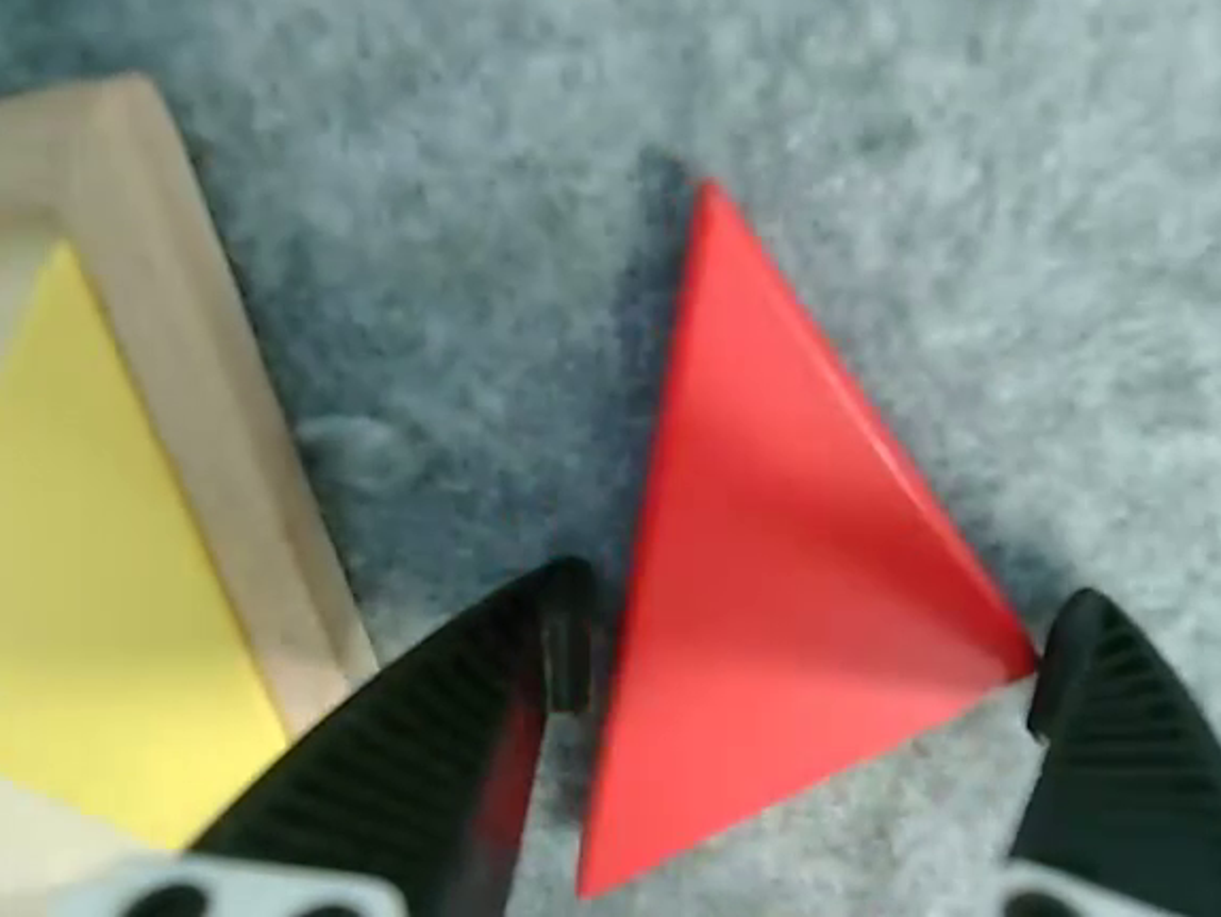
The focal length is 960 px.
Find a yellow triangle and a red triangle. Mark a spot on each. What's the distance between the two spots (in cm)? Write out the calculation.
Yellow triangle: pixel (103, 684), depth ≈ 11.1 cm
Red triangle: pixel (817, 618), depth ≈ 10.8 cm
Gap in the image plane ≈ 8.3 cm
Depth gap = 11.1 - 10.8 = 0.3 cm
Distance = √(gap in the image plane² + depth gap²) = √(8.3² + 0.3²) = 8.3 cm
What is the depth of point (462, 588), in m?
0.117
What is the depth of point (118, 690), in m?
0.112
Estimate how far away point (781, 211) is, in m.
0.097
